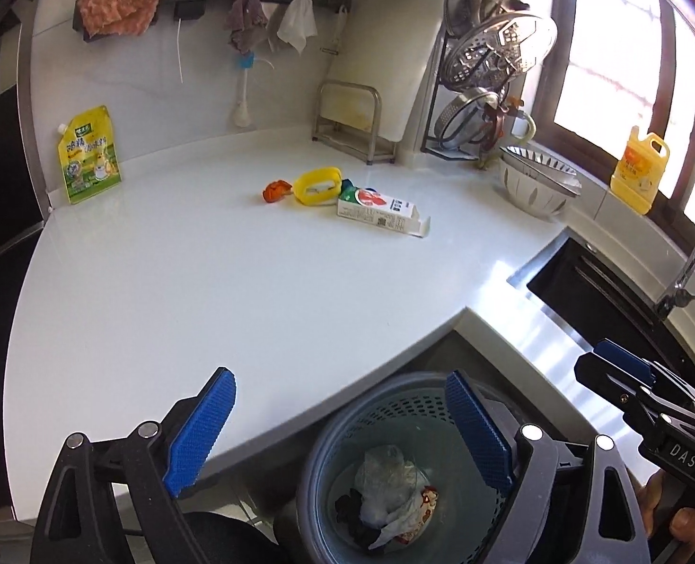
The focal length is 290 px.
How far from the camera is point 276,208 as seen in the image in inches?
15.22

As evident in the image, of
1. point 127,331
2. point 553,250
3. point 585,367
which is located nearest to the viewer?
point 585,367

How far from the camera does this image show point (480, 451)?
76 millimetres

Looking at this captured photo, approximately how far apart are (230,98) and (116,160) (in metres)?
0.276

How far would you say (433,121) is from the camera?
54.3cm

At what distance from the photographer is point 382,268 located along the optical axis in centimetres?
31.6

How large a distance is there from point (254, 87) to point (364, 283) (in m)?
0.539

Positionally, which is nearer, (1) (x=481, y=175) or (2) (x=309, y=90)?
(2) (x=309, y=90)

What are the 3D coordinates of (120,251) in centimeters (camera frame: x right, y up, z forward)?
(-28.2, 4.2, 28.0)

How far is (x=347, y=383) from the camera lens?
0.673ft

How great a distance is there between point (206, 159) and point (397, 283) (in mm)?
501

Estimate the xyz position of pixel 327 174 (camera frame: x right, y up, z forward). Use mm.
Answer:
(-29, 162, 415)

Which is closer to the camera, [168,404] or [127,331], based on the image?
[168,404]

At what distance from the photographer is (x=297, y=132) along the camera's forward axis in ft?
2.169

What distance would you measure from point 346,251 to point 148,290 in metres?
0.220

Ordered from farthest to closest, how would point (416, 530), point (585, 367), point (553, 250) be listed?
point (553, 250) → point (416, 530) → point (585, 367)

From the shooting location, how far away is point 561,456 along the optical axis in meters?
0.055

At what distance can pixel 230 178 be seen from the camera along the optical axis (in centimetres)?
45.6

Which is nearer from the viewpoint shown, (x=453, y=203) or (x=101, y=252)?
(x=101, y=252)

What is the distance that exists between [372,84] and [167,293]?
0.540 m

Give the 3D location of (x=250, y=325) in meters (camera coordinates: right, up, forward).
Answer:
(-0.081, -0.036, 0.233)

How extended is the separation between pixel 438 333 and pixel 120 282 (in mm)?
339

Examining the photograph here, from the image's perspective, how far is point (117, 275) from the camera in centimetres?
24.9
